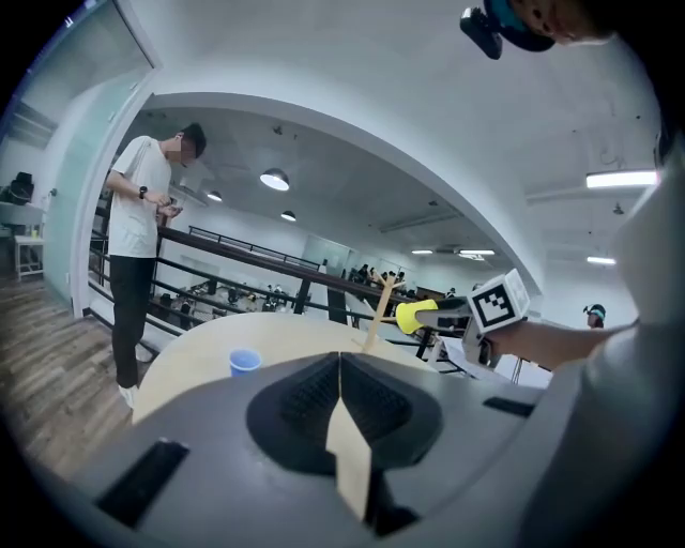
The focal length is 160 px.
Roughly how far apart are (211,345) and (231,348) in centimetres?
6.0

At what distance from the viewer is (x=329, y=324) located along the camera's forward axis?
2.865 ft

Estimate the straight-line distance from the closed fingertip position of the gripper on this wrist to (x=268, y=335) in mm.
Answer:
552

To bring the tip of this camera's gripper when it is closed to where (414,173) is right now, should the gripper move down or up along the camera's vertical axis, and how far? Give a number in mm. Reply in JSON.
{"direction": "up", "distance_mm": 1010}

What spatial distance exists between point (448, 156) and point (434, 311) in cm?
188.5

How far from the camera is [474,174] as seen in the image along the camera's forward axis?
142.4 centimetres

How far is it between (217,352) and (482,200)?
8.322 feet

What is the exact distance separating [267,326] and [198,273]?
77.1 centimetres

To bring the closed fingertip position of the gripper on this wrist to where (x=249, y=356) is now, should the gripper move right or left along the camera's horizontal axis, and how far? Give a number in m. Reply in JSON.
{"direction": "left", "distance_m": 0.218}

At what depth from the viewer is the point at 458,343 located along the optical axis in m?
1.18

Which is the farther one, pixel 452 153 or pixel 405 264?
pixel 405 264

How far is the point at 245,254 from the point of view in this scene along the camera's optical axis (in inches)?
37.89

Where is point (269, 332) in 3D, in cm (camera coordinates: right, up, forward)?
(-28.0, -22.8, 57.7)

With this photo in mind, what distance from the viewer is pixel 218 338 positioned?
411 mm

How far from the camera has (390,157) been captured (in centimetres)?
122.7

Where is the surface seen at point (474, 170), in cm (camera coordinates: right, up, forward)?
(161.2, 125.2, 142.7)

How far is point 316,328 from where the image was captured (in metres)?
0.78

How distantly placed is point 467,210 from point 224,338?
91.10 inches

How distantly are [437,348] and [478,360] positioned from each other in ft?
3.92

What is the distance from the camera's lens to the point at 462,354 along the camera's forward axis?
37.18 inches

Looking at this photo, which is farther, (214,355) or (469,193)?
(469,193)

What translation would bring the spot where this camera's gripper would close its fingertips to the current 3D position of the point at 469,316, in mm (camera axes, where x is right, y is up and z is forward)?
(203, -17, 111)

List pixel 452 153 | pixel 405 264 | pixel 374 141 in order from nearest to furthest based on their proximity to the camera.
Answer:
pixel 374 141 < pixel 452 153 < pixel 405 264

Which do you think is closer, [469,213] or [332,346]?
[332,346]

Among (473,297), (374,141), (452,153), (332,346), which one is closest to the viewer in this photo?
(473,297)

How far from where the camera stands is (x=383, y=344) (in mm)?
819

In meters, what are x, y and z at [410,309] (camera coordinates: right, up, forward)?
(0.158, -0.083, 0.349)
